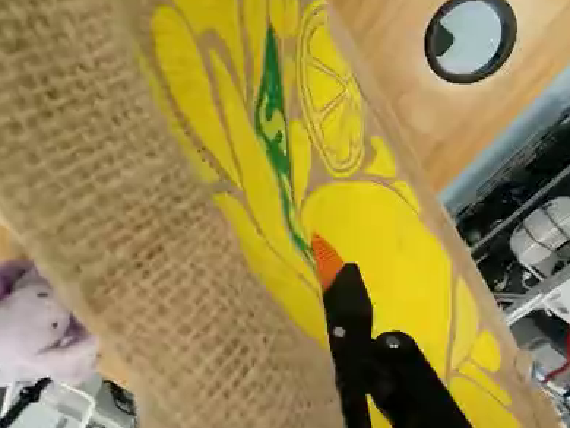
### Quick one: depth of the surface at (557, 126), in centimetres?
Looks like 91.5 centimetres.

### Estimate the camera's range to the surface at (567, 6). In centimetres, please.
About 32.6 centimetres from the camera.

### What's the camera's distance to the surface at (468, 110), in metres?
Somewhere near 0.396 metres.

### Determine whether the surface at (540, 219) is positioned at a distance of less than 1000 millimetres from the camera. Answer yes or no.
Yes

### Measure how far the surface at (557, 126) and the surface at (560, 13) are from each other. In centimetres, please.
75.2 centimetres or so.

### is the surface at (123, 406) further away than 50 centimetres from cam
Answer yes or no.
Yes

